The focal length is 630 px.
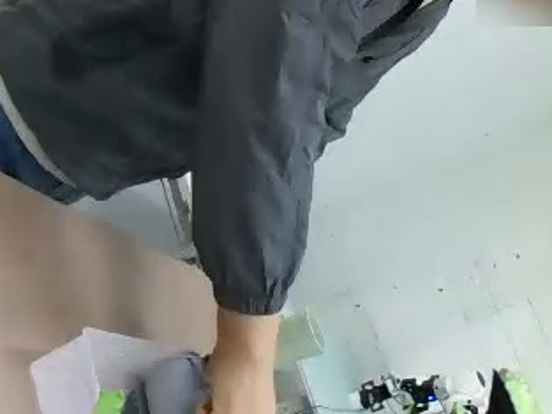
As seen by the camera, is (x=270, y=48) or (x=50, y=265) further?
(x=50, y=265)

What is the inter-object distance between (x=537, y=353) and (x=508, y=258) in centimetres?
51.6

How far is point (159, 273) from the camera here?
0.982 metres

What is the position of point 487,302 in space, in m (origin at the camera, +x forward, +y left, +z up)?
(3.094, -1.077, -0.481)

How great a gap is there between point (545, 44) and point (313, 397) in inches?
84.95

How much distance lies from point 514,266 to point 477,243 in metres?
0.232

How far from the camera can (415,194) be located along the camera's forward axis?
135.60 inches

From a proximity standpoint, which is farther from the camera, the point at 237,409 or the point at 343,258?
the point at 343,258

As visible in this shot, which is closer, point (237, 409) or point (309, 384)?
point (237, 409)

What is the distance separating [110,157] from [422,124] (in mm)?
2862

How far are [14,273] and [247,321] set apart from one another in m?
0.243

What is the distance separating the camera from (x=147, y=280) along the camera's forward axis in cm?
92.1

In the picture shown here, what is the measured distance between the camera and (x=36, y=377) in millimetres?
560

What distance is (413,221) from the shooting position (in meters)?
3.390

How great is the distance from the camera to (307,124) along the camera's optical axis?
558 mm

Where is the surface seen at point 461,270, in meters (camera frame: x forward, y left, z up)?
(3.198, -0.961, -0.326)

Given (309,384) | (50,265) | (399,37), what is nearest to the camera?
(50,265)

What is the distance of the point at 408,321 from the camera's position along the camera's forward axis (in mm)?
3203

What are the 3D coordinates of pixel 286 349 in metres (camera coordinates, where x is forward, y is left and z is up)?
(1.073, -0.018, -0.245)

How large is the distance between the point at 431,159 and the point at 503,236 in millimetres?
659

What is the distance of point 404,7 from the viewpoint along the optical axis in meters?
0.732

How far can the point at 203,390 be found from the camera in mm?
721

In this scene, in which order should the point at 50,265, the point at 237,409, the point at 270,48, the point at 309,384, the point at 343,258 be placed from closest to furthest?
the point at 270,48
the point at 237,409
the point at 50,265
the point at 309,384
the point at 343,258
